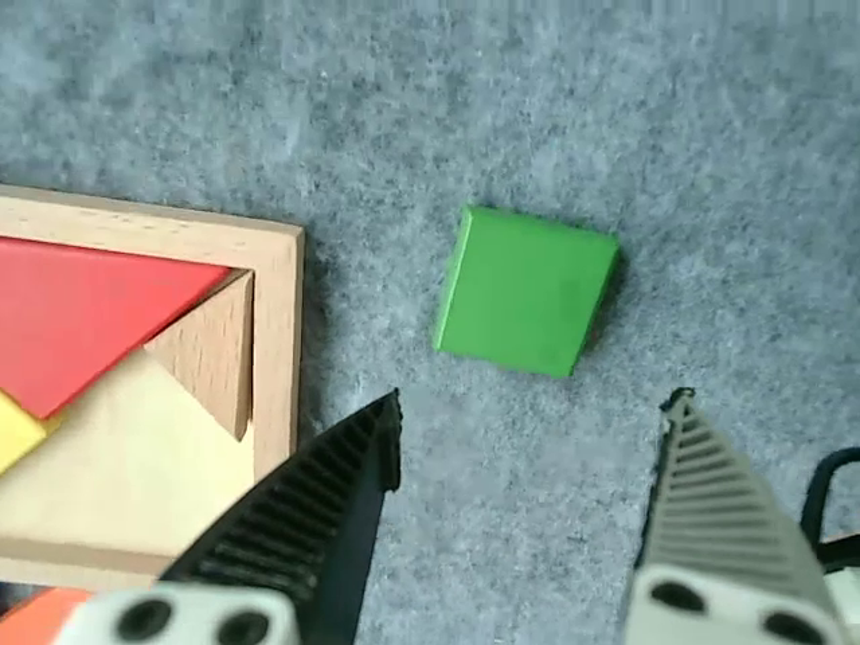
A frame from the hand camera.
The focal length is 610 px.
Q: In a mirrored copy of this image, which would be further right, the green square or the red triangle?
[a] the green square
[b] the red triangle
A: [b]
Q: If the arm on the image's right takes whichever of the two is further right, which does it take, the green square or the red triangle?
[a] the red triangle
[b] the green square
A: [b]
